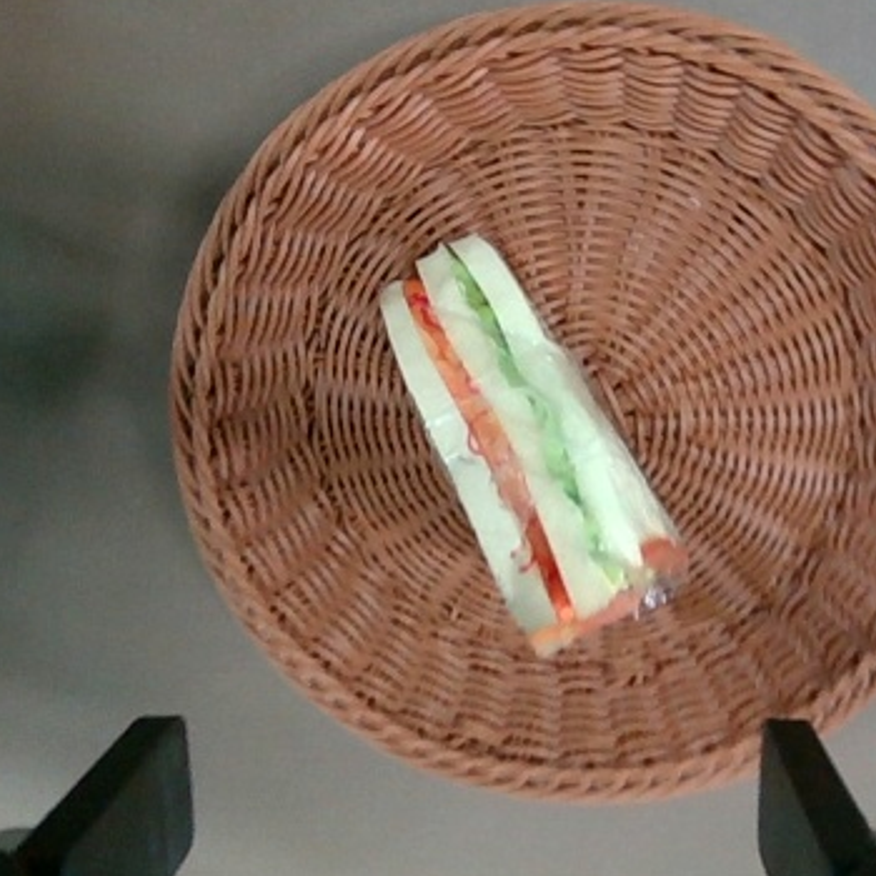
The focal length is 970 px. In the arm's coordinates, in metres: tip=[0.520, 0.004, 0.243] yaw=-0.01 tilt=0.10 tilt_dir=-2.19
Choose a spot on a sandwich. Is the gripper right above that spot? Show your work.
Sandwich: at (584, 551)
Going straight down, the gripper lands at: (536, 488)
Error right in the picture ≈ 0.014 m
Error up in the picture ≈ -0.014 m
Picture right, in the arm's axes = (cos(yaw), sin(yaw)) = (cos(-0.01), sin(-0.01)) = (1.000, -0.010)
Picture up, in the arm's axes = (-sin(yaw), cos(yaw)) = (0.010, 1.000)
Move = error right × picture right + error up × picture up = 0.014 × (1.000, -0.010) + (-0.014) × (0.010, 1.000) = (0.014, -0.014) m
Target = tip + move = (0.520, 0.004) + (0.014, -0.014) = (0.534, -0.010) m
Distance to move = √(0.014² + (-0.014)²) = 0.01980 m
Lined up (within 0.02 m)? 0.01980 < 0.02, so yes
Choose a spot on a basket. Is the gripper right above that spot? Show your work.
Basket: at (757, 271)
Going straight down, the gripper lands at: (536, 488)
Error right in the picture ≈ 0.076 m
Error up in the picture ≈ 0.055 m
Picture right, in the arm's axes = (cos(yaw), sin(yaw)) = (cos(-0.01), sin(-0.01)) = (1.000, -0.010)
Picture up, in the arm's axes = (-sin(yaw), cos(yaw)) = (0.010, 1.000)
Move = error right × picture right + error up × picture up = 0.076 × (1.000, -0.010) + 0.055 × (0.010, 1.000) = (0.077, 0.054) m
Target = tip + move = (0.520, 0.004) + (0.077, 0.054) = (0.597, 0.058) m
Distance to move = √(0.077² + 0.054²) = 0.094 m
Lined up (within 0.02 m)? 0.094 ≥ 0.02, so no
